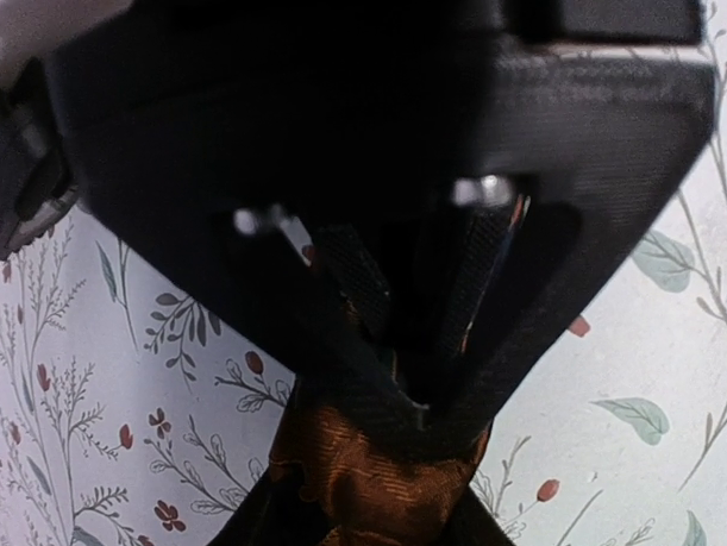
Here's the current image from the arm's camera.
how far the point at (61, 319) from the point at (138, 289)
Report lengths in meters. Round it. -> approximately 0.06 meters
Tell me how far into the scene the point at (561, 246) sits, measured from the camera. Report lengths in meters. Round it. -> approximately 0.04 meters
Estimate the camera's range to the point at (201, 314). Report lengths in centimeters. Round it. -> approximately 13 centimeters
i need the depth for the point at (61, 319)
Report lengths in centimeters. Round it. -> approximately 16 centimeters
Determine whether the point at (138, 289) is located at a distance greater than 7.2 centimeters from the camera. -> yes
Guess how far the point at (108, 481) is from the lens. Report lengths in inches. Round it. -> approximately 6 inches
